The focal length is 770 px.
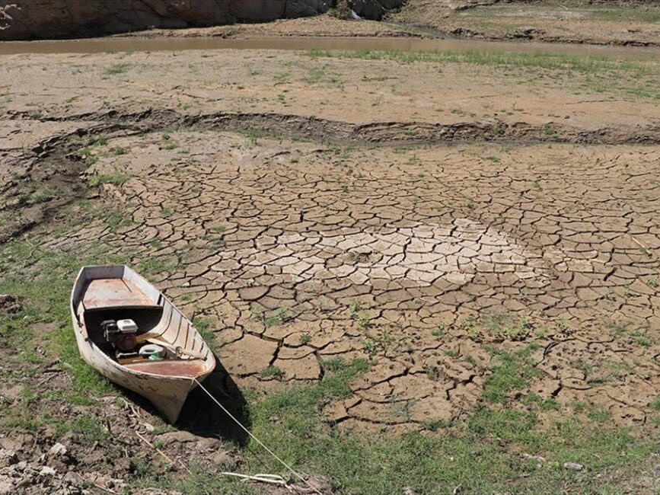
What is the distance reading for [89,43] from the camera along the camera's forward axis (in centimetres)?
2175

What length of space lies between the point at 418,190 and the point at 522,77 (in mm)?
6628

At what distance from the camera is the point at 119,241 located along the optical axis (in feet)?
25.3

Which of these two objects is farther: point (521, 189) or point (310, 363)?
point (521, 189)

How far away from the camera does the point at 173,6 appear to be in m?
23.9

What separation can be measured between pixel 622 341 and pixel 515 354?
34.7 inches

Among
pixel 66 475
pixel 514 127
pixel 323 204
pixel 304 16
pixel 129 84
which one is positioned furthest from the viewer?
pixel 304 16

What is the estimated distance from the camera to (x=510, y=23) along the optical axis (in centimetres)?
2559

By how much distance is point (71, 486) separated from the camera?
13.3 ft

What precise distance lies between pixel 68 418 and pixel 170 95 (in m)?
8.00

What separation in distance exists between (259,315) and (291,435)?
151 centimetres

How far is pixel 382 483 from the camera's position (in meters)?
4.50

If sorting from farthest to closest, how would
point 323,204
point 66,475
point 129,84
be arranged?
1. point 129,84
2. point 323,204
3. point 66,475

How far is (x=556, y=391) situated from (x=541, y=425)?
0.41m

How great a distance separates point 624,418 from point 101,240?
5.18 m

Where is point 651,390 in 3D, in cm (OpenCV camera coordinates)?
(225, 100, 533)

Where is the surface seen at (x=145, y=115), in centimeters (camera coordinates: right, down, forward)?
(-264, -189, 1116)

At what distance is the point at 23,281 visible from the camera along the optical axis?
23.2ft

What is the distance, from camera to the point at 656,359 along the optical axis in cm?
566

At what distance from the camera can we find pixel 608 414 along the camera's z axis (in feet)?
16.7

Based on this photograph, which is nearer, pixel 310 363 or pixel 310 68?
pixel 310 363

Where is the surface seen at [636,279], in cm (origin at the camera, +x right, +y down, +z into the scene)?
(274, 28, 680)

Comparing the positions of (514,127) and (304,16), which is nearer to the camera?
(514,127)
